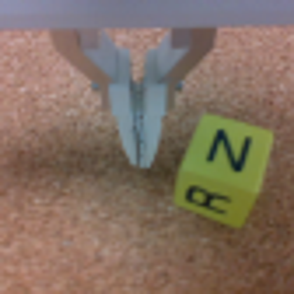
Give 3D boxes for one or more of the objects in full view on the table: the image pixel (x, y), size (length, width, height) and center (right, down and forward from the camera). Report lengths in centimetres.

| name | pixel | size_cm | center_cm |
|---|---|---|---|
| yellow letter cube | [222, 173] | [3.7, 3.4, 3.5] | [3.6, 1.2, 17.5] |

